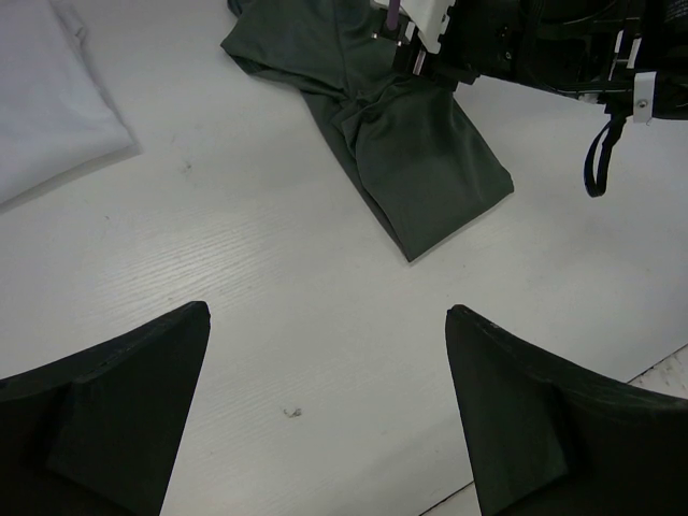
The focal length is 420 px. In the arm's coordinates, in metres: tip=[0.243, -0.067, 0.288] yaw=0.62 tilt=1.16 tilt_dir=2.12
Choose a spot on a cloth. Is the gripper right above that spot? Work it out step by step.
Cloth: at (424, 169)
Where the gripper would land: (290, 356)
Error right in the picture ≈ 0.138 m
Error up in the picture ≈ 0.202 m
Picture right, in the arm's axes = (cos(yaw), sin(yaw)) = (cos(0.62), sin(0.62)) = (0.814, 0.581)
Picture up, in the arm's axes = (-sin(yaw), cos(yaw)) = (-0.581, 0.814)
Move = error right * picture right + error up * picture up = 0.138 * (0.814, 0.581) + 0.202 * (-0.581, 0.814) = (-0.005, 0.245) m
Goal = tip + move = (0.243, -0.067) + (-0.005, 0.245) = (0.238, 0.178) m
Length of the move = sqrt((-0.005)^2 + 0.245^2) = 0.245 m
Lined up (within 0.02 m)? 0.245 >= 0.02, so no
